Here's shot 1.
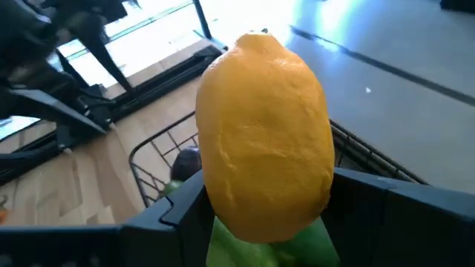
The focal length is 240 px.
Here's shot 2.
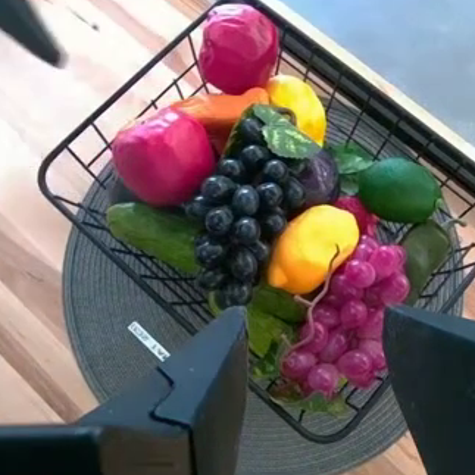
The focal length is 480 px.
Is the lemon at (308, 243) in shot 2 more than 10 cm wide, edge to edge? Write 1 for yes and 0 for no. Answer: 0
